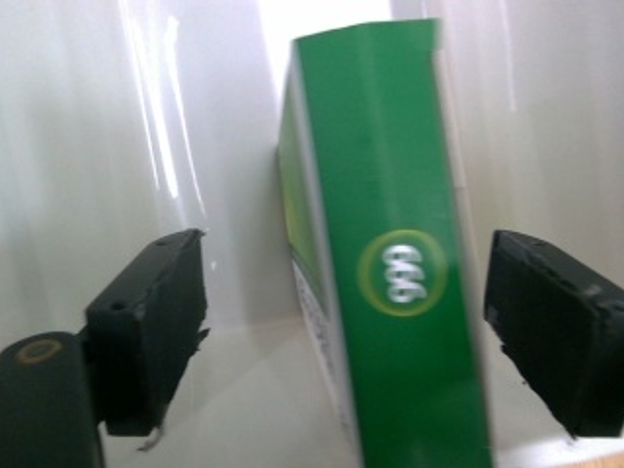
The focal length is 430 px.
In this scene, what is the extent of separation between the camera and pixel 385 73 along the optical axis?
3.11 inches

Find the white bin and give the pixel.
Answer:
[45, 147]

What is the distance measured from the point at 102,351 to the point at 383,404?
5.2cm

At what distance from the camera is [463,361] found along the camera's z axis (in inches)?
3.26

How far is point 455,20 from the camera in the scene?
217 mm

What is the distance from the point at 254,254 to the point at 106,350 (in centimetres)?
15.7

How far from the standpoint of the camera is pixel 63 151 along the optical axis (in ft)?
0.69

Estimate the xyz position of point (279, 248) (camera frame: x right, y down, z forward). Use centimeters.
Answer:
(-1.7, 0.8, 22.4)

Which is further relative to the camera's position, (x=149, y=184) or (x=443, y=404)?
(x=149, y=184)

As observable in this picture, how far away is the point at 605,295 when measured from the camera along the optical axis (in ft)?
0.22

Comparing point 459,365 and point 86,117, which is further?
point 86,117

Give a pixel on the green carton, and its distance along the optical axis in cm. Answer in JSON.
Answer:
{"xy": [387, 242], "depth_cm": 8.1}

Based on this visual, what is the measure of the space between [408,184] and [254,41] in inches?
6.54

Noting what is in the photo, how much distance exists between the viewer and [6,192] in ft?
0.70

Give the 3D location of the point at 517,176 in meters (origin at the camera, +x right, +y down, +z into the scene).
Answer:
(0.110, -0.031, 0.227)

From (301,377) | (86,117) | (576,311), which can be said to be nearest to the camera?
(576,311)

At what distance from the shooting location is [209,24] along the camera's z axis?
211 millimetres

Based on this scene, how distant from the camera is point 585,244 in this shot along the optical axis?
227 mm

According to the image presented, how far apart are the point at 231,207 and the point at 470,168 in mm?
128
